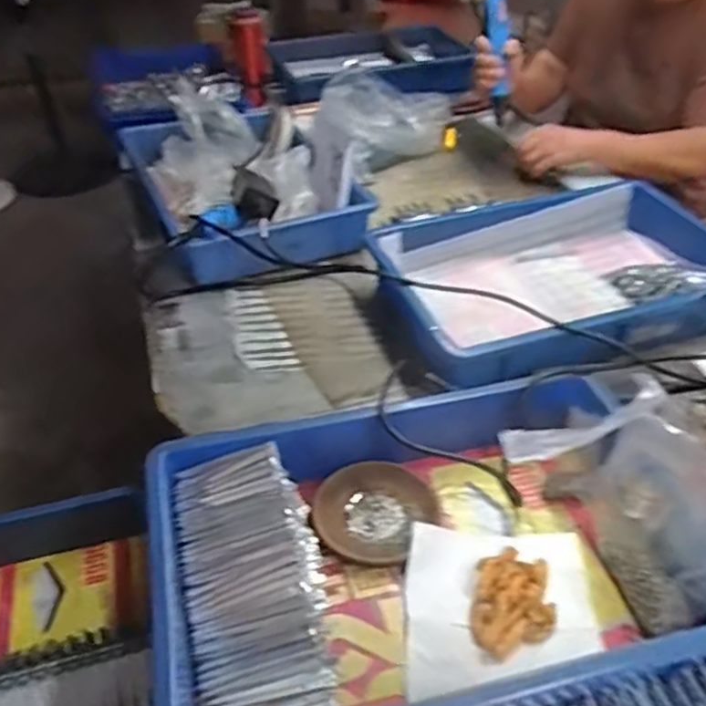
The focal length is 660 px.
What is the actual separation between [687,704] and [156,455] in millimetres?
457

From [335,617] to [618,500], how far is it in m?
0.252

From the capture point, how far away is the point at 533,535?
576mm

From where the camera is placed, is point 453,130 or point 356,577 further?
point 453,130

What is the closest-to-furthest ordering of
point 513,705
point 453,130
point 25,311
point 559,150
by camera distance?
point 513,705 → point 559,150 → point 453,130 → point 25,311

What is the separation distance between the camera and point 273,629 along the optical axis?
0.474 m

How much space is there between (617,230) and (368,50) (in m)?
0.882

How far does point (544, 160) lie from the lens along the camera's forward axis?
1.085m

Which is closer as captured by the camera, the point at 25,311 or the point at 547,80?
the point at 547,80

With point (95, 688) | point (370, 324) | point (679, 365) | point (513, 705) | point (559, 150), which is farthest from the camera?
point (559, 150)

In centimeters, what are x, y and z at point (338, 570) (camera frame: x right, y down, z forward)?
(-1.2, 18.7, 55.3)

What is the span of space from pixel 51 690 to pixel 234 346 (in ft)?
1.330

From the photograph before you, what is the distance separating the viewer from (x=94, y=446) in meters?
1.513

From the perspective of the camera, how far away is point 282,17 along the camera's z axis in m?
2.623

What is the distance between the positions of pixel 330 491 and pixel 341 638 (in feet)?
0.460

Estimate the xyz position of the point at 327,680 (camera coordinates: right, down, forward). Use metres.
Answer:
(-0.018, 0.237, 0.458)

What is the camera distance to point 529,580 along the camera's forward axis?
52.9 cm

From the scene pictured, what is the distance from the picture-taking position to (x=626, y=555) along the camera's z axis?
55.1 cm

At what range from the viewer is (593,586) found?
21.06 inches

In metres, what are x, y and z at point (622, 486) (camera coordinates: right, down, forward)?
(0.219, 0.109, 0.525)

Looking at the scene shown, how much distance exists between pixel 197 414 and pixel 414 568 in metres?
0.305

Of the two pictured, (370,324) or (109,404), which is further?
(109,404)

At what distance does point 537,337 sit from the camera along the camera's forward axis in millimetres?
692
